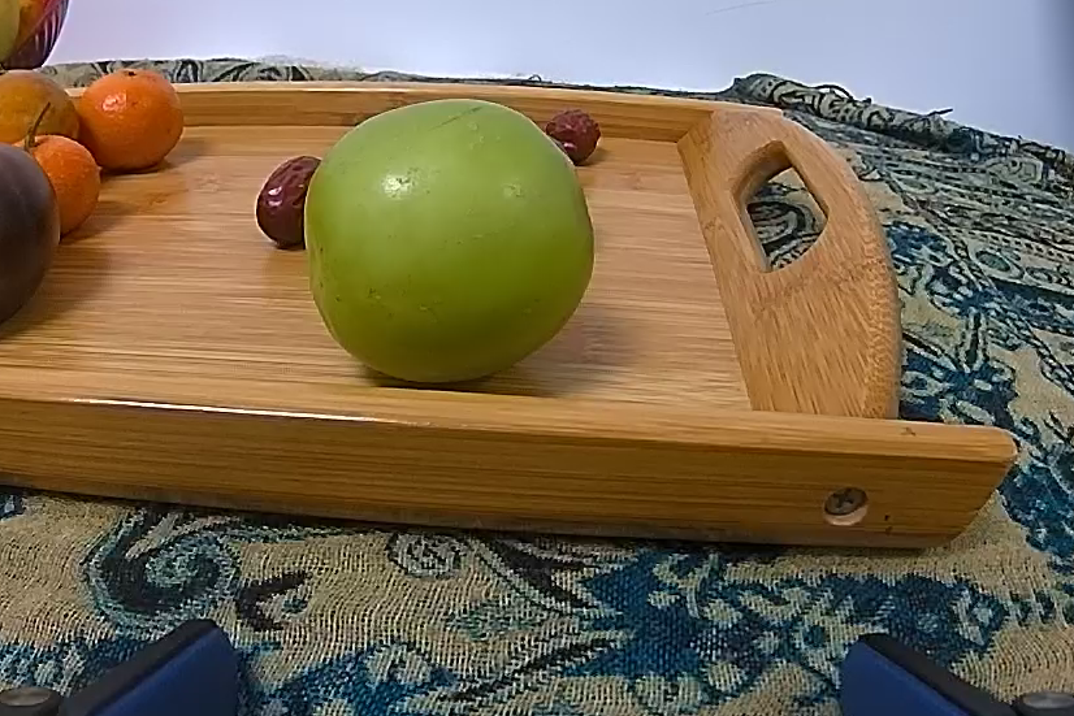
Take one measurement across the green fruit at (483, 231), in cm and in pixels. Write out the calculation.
True size ≈ 5.7 cm
Edges: (309, 275), (585, 206)
Size in the image = sqrt((585 - 309)^2 + (275 - 206)^2) = 284 px
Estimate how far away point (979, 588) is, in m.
0.17
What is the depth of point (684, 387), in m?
0.21
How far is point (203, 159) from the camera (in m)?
0.35
